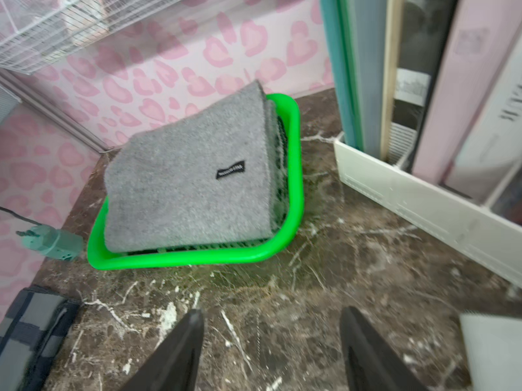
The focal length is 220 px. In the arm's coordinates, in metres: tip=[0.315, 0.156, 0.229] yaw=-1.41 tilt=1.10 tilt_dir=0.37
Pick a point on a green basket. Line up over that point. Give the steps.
Green basket: at (104, 259)
Where the gripper would land: (338, 345)
Gap right in the image ≈ -0.324 m
Gap up in the image ≈ 0.104 m
Image right, in the arm's axes = (cos(yaw), sin(yaw)) = (cos(-1.41), sin(-1.41)) = (0.160, -0.987)
Image up, in the arm's axes = (-sin(yaw), cos(yaw)) = (0.987, 0.160)
Move = gap right * image right + gap up * image up = -0.324 * (0.160, -0.987) + 0.104 * (0.987, 0.160) = (0.051, 0.336) m
New position = tip + move = (0.315, 0.156) + (0.051, 0.336) = (0.366, 0.492) m
Length of the move = sqrt(0.051^2 + 0.336^2) = 0.340 m
Lined up before the move (within 0.02 m)? 0.340 >= 0.02, so no
